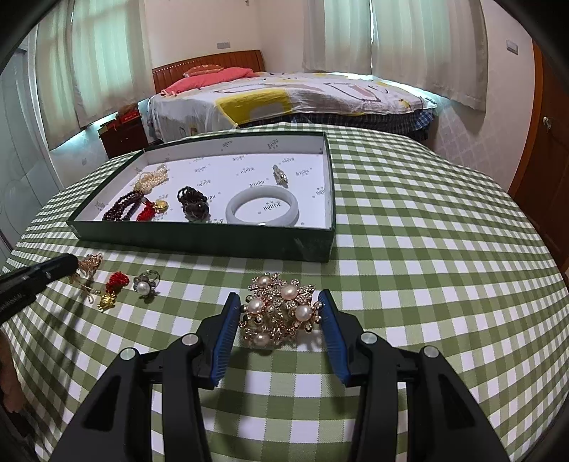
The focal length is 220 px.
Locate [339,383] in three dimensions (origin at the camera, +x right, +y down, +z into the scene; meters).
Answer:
(0.035, 0.079, 0.103)

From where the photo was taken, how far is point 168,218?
0.714ft

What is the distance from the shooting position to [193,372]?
0.06 m

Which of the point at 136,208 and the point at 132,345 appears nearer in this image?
the point at 132,345

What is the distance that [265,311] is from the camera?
111 mm

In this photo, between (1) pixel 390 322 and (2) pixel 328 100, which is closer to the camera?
(1) pixel 390 322

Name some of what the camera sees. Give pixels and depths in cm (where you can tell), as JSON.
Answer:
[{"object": "pearl brooch", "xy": [279, 309], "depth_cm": 11.3}, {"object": "white bangle", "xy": [262, 210]}, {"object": "red charm", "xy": [113, 286], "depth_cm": 15.0}, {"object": "green tray", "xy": [213, 239], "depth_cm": 16.1}]

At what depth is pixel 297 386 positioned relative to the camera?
104mm

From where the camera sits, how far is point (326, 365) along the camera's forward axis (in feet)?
0.36

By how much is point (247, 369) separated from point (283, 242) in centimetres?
8.8

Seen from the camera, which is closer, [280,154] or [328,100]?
[280,154]

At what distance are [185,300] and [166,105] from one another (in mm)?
1310

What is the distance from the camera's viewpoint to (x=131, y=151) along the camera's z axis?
5.445 feet

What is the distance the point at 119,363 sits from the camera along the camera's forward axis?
54 mm

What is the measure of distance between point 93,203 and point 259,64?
9.572ft

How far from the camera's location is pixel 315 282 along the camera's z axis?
0.503 feet

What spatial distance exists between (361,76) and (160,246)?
189.3 cm

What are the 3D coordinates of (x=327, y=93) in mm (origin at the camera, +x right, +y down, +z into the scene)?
(174, -525, 612)
